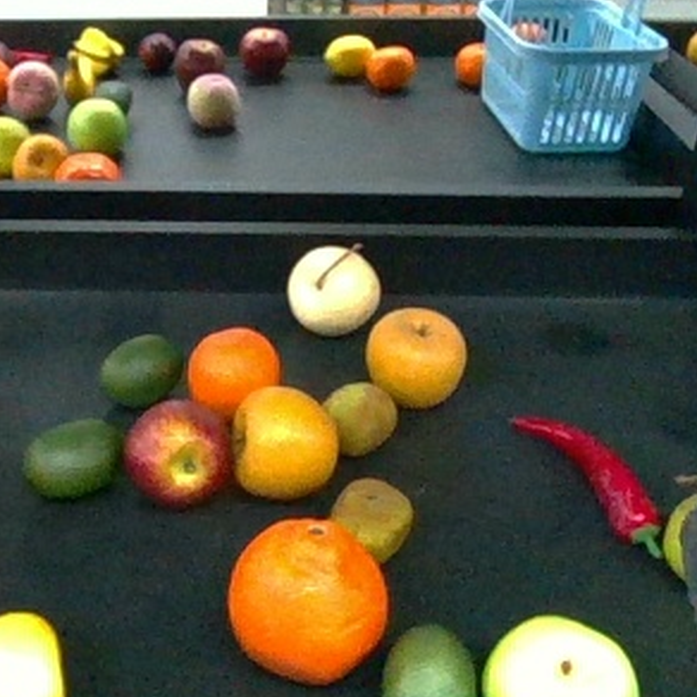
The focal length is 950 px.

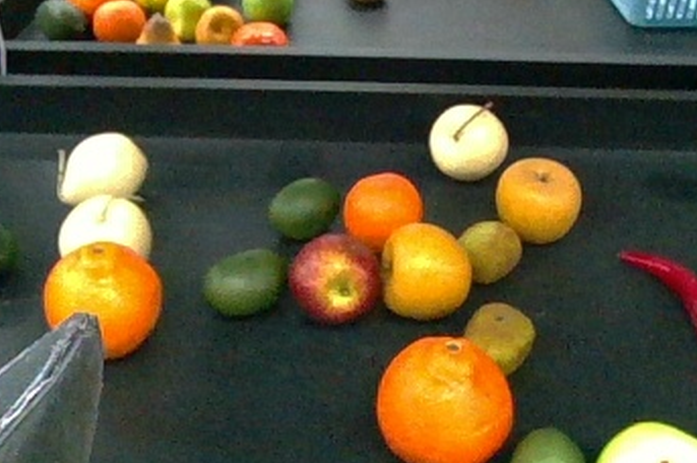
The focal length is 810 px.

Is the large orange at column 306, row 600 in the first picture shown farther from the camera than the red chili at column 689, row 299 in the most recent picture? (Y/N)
N

